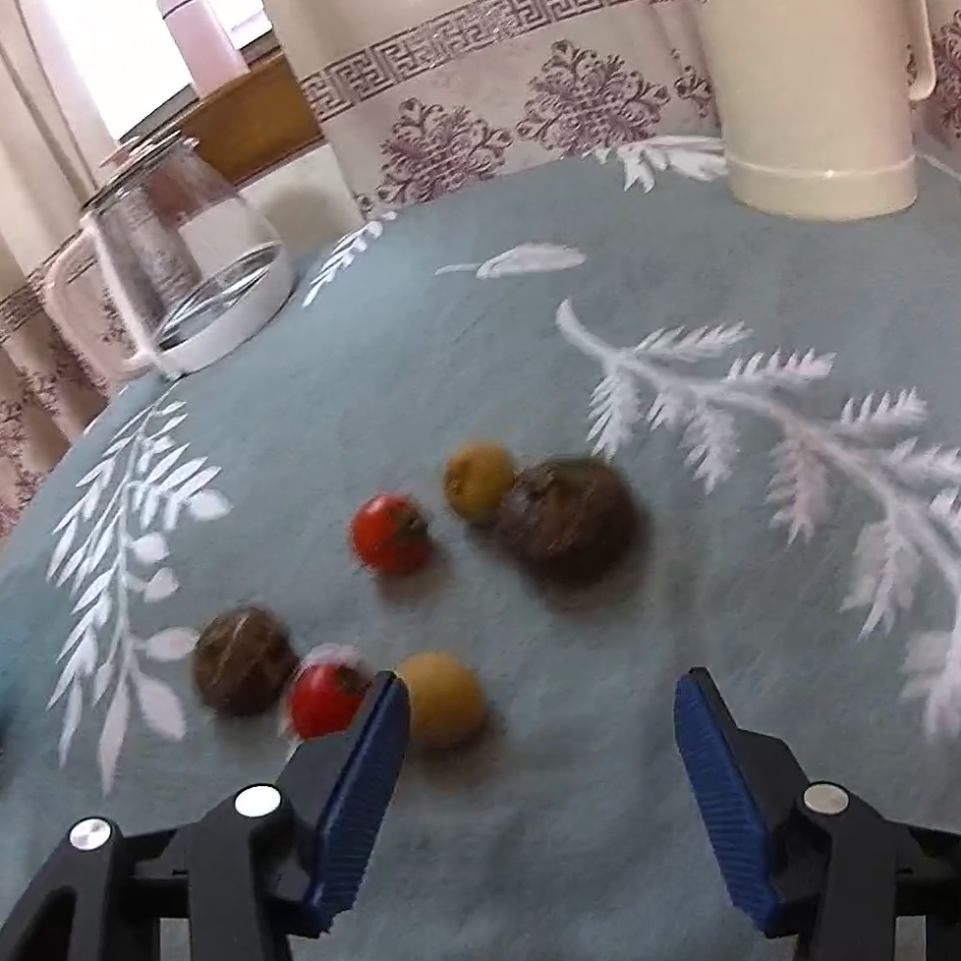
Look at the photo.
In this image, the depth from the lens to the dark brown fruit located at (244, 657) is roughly 172 millimetres.
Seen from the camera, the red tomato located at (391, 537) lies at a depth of 188 millimetres.
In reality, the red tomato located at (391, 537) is 26 millimetres wide.
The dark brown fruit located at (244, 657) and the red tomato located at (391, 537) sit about 62 millimetres from each other.
